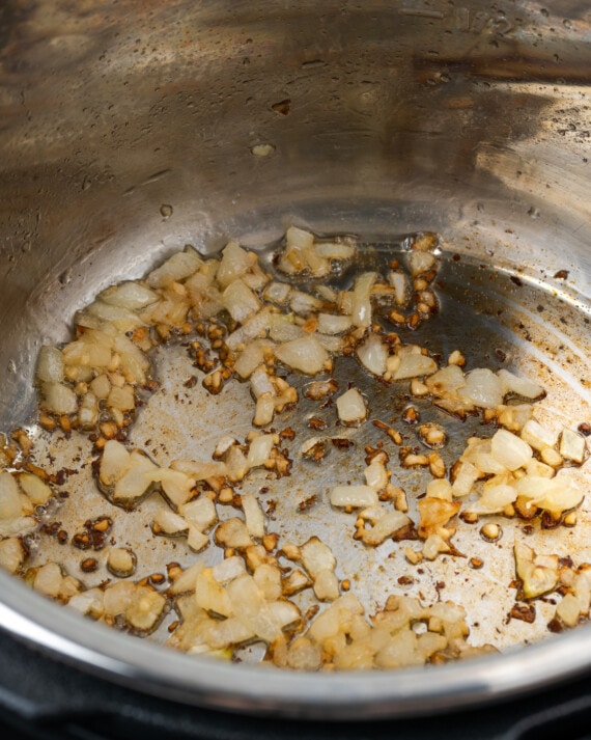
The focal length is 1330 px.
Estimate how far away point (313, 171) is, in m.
0.466
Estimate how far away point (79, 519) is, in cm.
39.4
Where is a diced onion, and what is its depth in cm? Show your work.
Pixel: (303, 355)
Endpoints: (275, 350), (328, 358)
Span in pixels = √((328 − 275)² + (358 − 350)²) = 54 px
Real span ≈ 1.7 cm
Distance from the camera = focal length × real span / span in pixels = 1330 × 1.7 / 54 = 41.9 cm
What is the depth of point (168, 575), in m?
0.380
